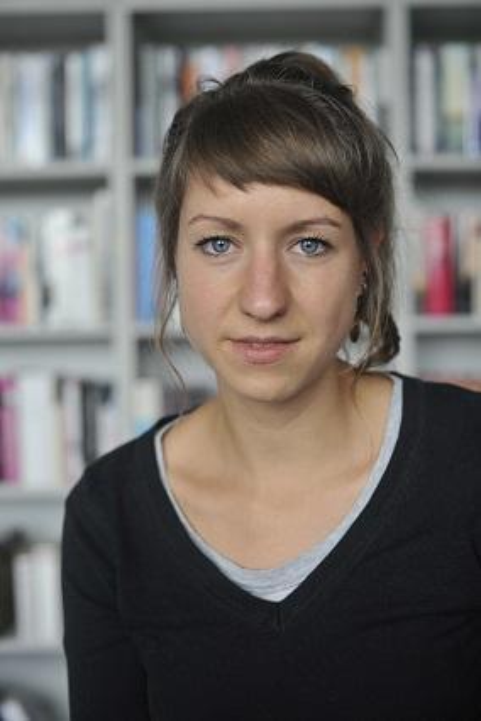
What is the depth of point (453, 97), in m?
2.01
